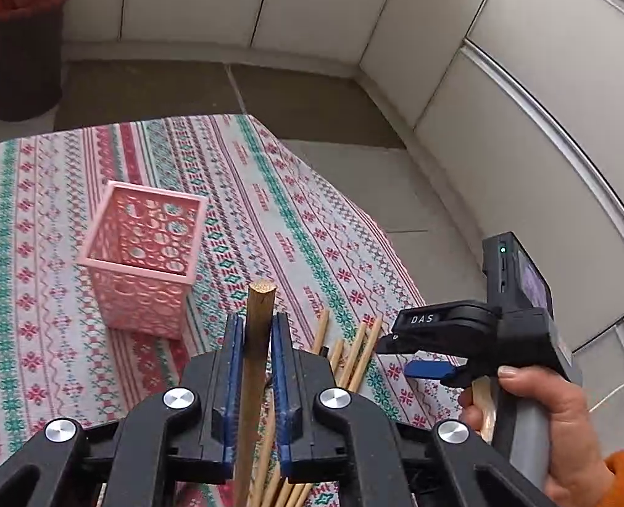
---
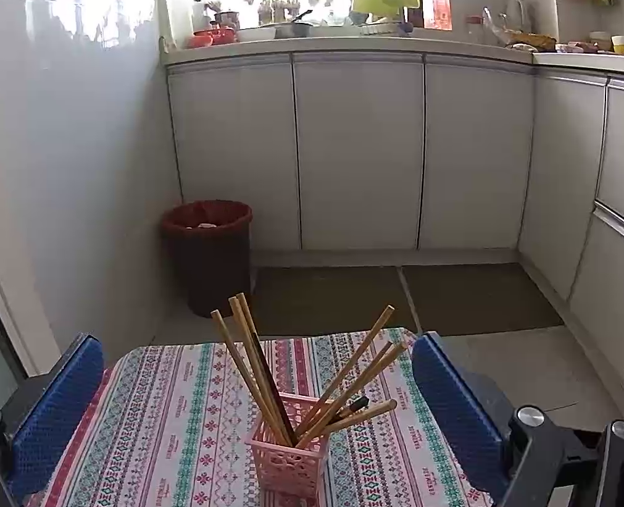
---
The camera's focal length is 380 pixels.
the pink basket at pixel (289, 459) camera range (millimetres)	333
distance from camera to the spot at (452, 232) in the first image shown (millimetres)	970
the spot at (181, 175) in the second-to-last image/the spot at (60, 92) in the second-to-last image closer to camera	spot at (181, 175) in the second-to-last image
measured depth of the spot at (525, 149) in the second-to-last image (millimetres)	719
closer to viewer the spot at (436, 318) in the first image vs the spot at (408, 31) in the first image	spot at (436, 318) in the first image
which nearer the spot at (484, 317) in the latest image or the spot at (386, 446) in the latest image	spot at (386, 446) in the latest image
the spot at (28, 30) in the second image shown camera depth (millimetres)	425
